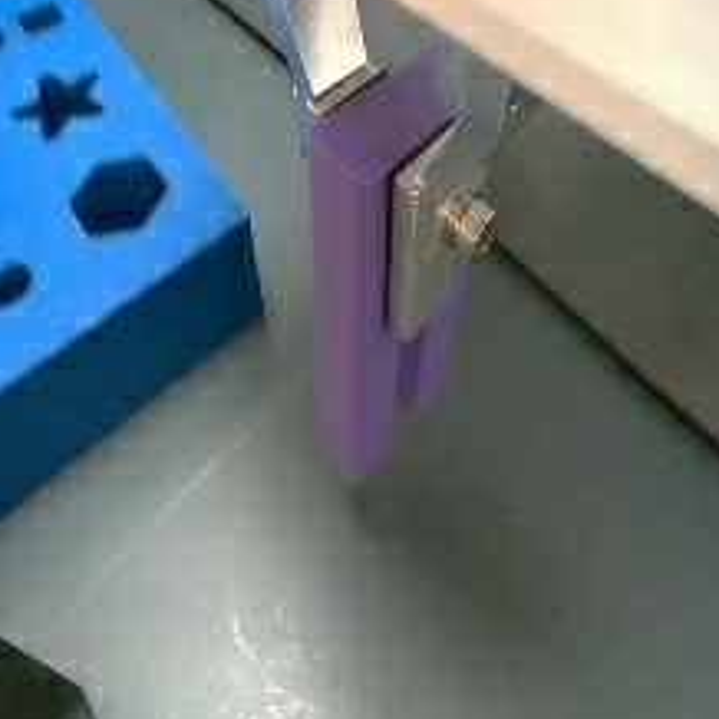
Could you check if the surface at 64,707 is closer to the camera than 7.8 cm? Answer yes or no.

No.

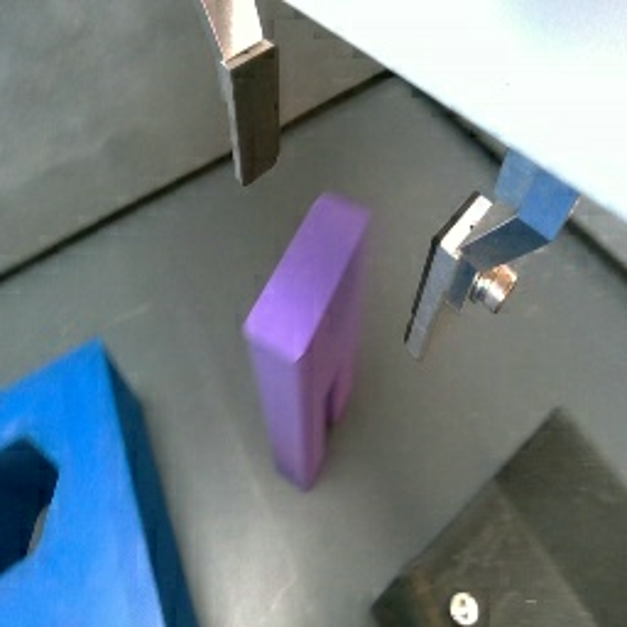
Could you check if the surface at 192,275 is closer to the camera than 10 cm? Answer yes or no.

No.

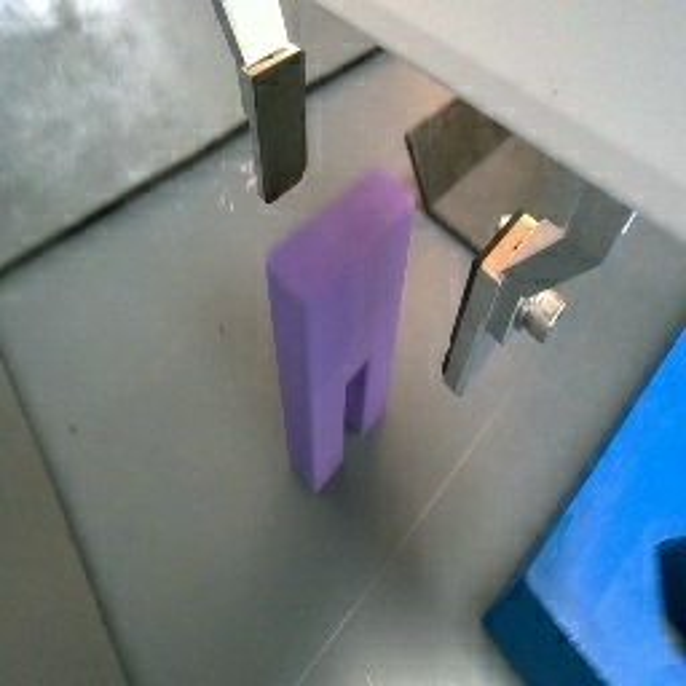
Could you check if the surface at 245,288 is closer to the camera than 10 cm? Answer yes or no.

No.

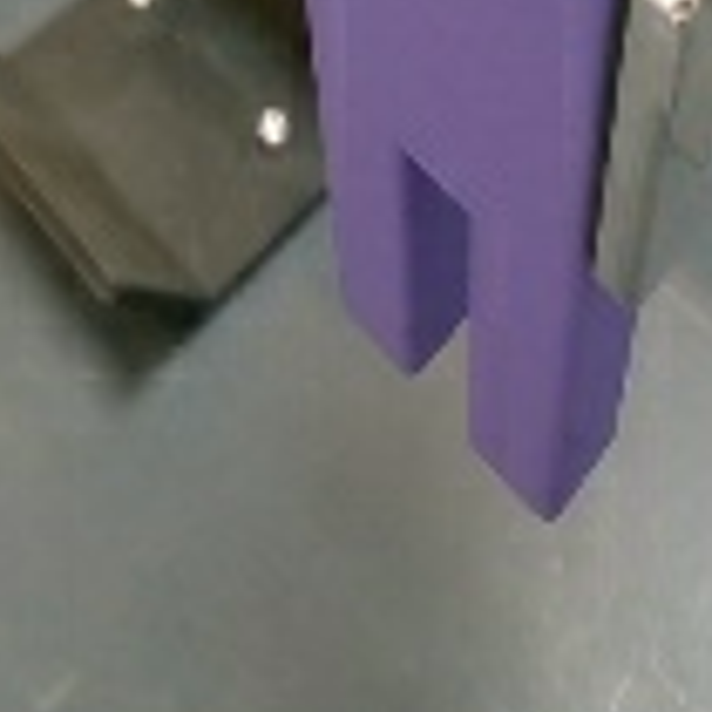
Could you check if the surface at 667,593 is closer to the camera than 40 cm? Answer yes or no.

Yes.

